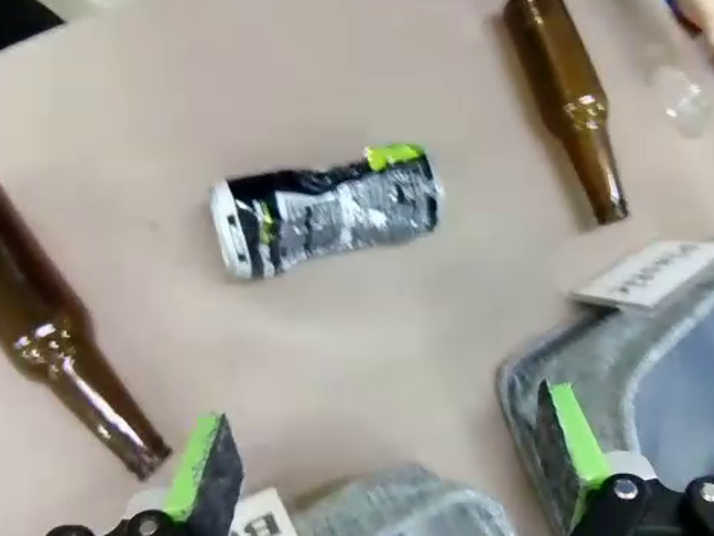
Operator: Which has more distance from the camera: point (445, 225) or the black can at (325, 210)?
Robot: Point (445, 225).
Operator: Which has more distance from the camera: point (9, 400) or point (652, 131)?
Robot: Point (652, 131).
Operator: What distance separates the black can at (325, 210) from point (154, 17)?
Robot: 20.1 centimeters.
Operator: What is the distance between the camera and point (544, 533)?
Robot: 33.6 centimeters.
Operator: Estimate the distance from the camera to point (175, 249).
Robot: 31.9 centimeters.
Operator: How far does the camera sit from point (650, 436)?
Robot: 36.5 centimeters.
